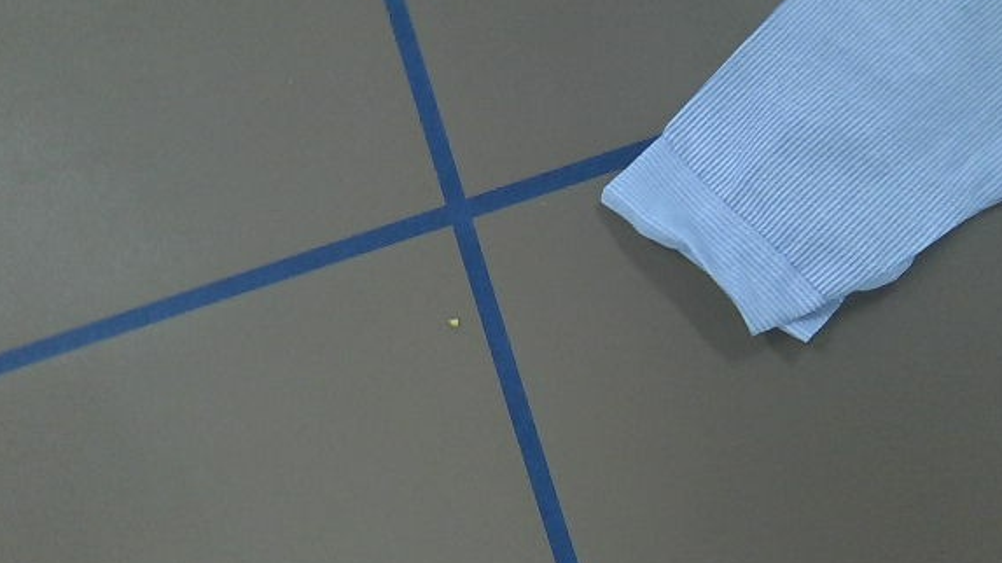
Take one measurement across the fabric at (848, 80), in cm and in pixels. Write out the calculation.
Actual size ≈ 12.8 cm
Edge pixels: (778, 10), (979, 210)
Size in pixels = √((979 - 778)² + (210 - 10)²) = 284 px
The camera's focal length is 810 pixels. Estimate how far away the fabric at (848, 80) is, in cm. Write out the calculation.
Distance = focal length × actual size / size in pixels = 810 × 12.8 / 284 = 36.5 cm
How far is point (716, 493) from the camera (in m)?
0.36
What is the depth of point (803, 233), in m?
0.36
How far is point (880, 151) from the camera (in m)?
0.37
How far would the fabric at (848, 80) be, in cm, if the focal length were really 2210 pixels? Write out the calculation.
Distance = focal length × actual size / size in pixels = 2210 × 12.8 / 284 = 99.6 cm
